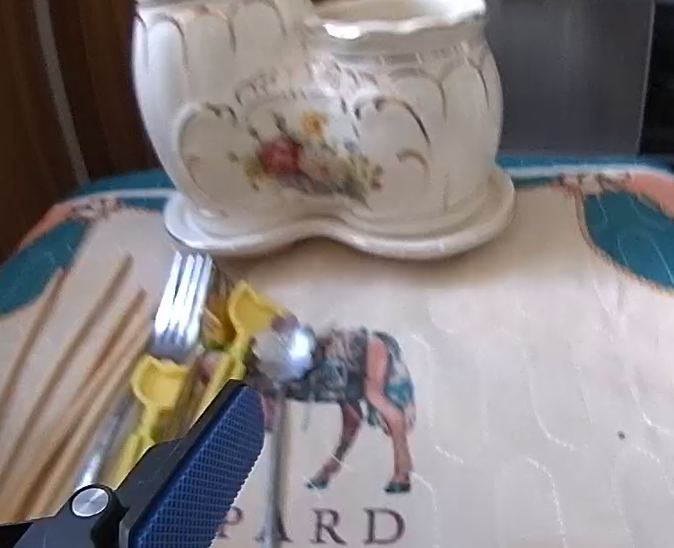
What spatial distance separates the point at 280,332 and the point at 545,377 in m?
0.109

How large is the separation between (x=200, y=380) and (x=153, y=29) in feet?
0.481

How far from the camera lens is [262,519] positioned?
0.170m

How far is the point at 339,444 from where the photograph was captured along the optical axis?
0.623 ft

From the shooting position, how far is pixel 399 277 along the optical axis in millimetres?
258

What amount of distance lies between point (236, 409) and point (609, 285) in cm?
18.5

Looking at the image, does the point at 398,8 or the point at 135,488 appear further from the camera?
the point at 398,8

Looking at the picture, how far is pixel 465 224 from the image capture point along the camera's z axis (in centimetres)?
24.9

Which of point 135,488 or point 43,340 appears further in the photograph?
point 43,340

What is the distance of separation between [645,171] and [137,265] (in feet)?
1.018

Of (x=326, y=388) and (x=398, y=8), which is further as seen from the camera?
(x=398, y=8)

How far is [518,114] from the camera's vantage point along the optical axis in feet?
1.655

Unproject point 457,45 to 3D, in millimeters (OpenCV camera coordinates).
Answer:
(44, -90, 200)

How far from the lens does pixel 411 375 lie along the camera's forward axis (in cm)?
20.9

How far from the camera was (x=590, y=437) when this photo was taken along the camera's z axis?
168mm

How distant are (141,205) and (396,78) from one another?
0.701 ft

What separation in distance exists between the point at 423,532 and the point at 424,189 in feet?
0.444

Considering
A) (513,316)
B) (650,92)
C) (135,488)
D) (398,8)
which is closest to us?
(135,488)

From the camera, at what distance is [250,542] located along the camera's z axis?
6.44 inches

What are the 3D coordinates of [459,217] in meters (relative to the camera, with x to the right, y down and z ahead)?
(0.056, -0.026, 0.247)

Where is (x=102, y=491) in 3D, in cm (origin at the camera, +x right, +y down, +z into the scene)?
(-4.0, 3.5, 8.0)

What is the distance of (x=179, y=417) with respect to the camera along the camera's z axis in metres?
0.209

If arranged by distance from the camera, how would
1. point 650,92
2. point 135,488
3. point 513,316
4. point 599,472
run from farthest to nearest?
point 650,92 → point 513,316 → point 599,472 → point 135,488
